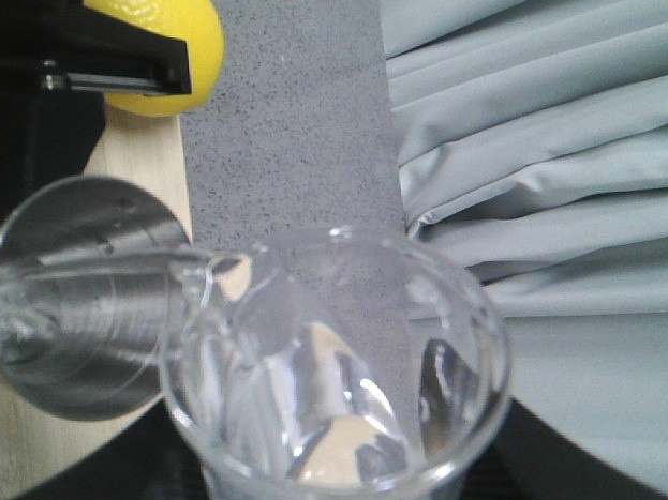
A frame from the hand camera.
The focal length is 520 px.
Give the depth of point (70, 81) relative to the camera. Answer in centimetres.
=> 12.9 centimetres
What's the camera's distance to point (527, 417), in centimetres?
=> 8.3 centimetres
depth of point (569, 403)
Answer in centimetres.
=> 51.6 centimetres
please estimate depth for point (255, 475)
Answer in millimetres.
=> 99 millimetres
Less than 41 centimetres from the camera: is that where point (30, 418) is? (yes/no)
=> yes
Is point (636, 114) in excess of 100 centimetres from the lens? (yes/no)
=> no
